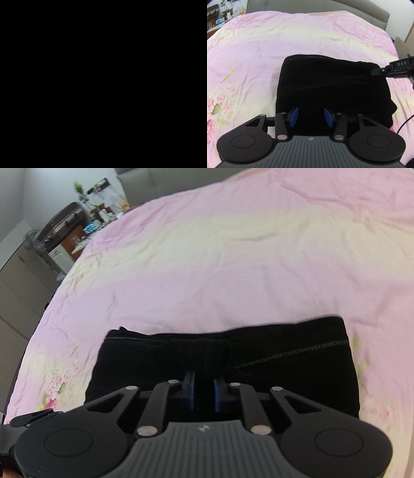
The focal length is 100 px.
**Question:** Estimate the distance between the camera and the grey headboard at (323, 6).
1) 0.782 metres
2) 0.527 metres
**Answer:** 1) 0.782 metres

**Question:** Along the viewing direction, how far away is the pink floral bedspread at (271, 42)?
1) 0.107 metres
2) 0.195 metres
3) 0.355 metres
4) 0.058 metres
**Answer:** 3) 0.355 metres

**Question:** Work out whether the point at (287, 52) or the point at (284, 22) is the more distant one.
1) the point at (284, 22)
2) the point at (287, 52)
**Answer:** 1) the point at (284, 22)

**Question:** So how far away from us is the point at (288, 18) in this picture?
1) 0.555 metres
2) 0.861 metres
3) 0.357 metres
**Answer:** 1) 0.555 metres

**Question:** In this picture, how far from the camera is the point at (264, 146)?
1) 0.095 metres
2) 0.048 metres
3) 0.371 metres
4) 0.188 metres
**Answer:** 2) 0.048 metres

